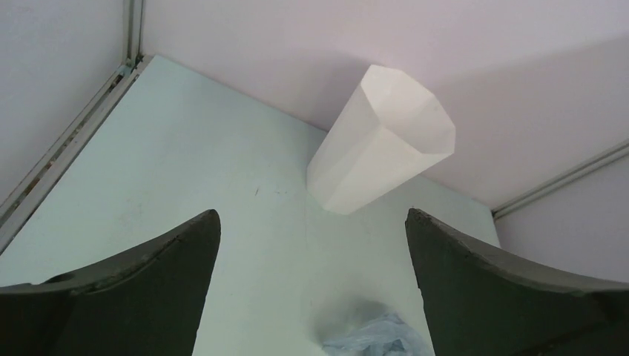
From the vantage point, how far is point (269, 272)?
59.7 cm

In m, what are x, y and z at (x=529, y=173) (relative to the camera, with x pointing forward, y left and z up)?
(0.940, -0.634, 0.016)

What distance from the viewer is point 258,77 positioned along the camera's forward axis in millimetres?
770

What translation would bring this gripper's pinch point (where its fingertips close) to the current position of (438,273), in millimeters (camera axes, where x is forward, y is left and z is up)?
(-37, -45, -15)

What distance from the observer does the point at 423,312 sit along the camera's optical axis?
71.5 centimetres

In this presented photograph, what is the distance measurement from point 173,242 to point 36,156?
0.607 metres

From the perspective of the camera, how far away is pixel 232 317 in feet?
1.731

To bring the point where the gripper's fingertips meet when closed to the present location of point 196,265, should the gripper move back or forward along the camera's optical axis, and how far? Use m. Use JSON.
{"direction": "back", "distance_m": 0.030}

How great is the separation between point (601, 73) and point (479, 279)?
0.859m

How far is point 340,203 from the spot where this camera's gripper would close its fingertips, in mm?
563

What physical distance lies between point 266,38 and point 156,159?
0.344 m

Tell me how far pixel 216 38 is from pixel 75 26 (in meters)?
0.267

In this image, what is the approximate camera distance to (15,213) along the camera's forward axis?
1.553 ft

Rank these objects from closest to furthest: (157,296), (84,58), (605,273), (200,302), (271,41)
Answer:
(157,296)
(200,302)
(84,58)
(271,41)
(605,273)

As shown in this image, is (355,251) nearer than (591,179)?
Yes

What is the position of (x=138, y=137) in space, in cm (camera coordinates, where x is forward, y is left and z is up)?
(61.3, 34.4, 8.1)

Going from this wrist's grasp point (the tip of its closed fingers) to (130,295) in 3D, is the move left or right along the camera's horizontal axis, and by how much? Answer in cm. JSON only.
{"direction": "left", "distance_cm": 4.4}

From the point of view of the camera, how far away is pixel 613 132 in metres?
0.795

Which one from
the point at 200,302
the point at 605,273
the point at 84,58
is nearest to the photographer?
the point at 200,302

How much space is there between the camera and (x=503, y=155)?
88.9cm

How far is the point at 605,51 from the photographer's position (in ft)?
2.098

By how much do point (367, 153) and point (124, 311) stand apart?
512mm

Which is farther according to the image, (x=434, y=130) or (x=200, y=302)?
(x=434, y=130)

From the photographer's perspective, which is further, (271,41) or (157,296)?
(271,41)

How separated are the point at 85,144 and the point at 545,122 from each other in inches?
39.85

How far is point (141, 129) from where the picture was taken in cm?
62.6

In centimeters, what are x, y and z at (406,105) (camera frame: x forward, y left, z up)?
(69.1, -19.7, 16.0)
